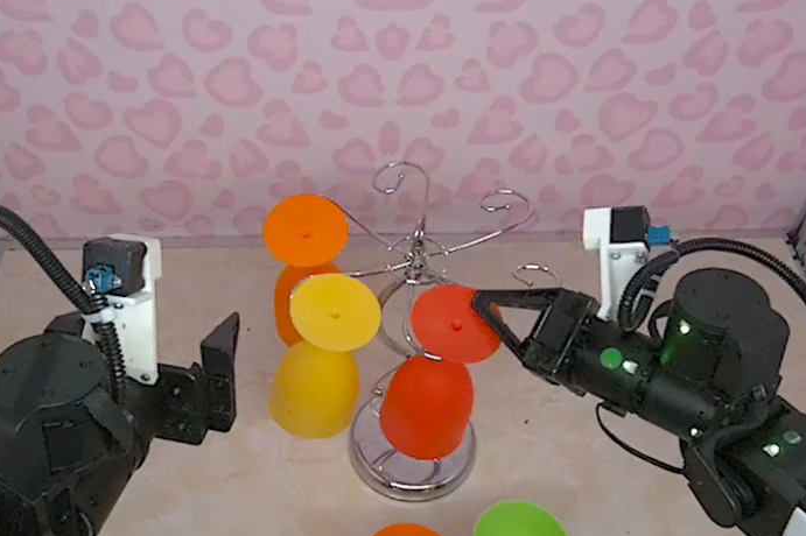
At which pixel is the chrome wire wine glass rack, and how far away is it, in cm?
(396, 269), 76.6 cm
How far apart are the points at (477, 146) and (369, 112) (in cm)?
15.3
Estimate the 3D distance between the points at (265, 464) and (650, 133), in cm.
65.0
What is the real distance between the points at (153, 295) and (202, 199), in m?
0.69
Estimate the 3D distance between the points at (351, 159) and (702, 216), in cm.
51.1
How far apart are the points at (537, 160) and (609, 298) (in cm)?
56.9
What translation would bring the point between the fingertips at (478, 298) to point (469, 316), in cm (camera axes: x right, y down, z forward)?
-0.9, 1.4, -0.8
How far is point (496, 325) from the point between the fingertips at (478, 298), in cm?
3.3
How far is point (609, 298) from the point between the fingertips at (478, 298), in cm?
11.2
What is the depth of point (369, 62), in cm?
105.7
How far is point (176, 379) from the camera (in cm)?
55.4
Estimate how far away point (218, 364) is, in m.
0.57
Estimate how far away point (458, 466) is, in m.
0.98
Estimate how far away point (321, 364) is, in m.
0.79
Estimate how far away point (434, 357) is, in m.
0.68
